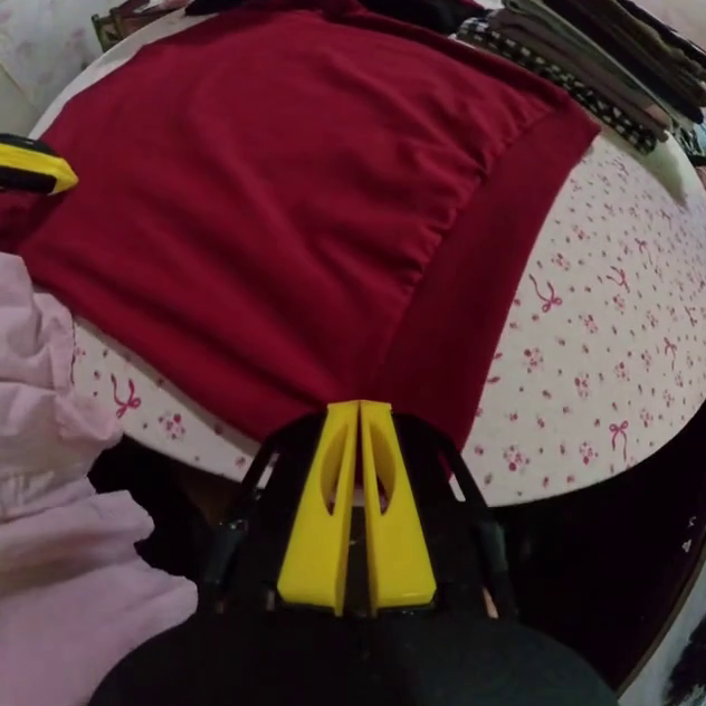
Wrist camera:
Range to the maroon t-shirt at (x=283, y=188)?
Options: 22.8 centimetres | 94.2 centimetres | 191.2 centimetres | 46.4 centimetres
22.8 centimetres
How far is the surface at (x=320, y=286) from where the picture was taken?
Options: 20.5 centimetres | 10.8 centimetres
20.5 centimetres
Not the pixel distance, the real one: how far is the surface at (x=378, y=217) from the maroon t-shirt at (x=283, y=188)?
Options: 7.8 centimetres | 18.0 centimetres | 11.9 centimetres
7.8 centimetres
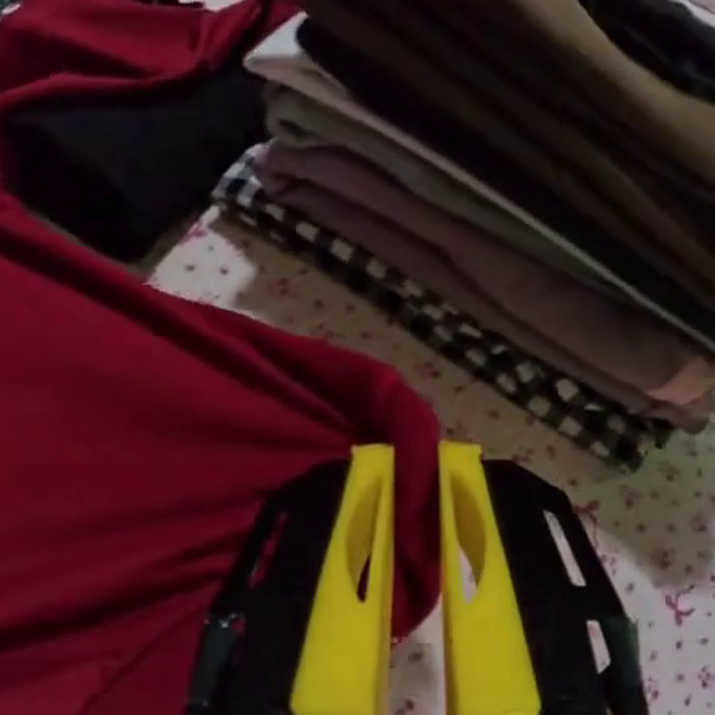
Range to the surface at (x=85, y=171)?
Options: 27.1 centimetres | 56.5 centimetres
27.1 centimetres
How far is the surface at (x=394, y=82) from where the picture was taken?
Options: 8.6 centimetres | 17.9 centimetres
17.9 centimetres
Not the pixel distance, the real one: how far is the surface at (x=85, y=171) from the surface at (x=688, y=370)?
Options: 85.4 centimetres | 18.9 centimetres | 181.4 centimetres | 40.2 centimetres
40.2 centimetres
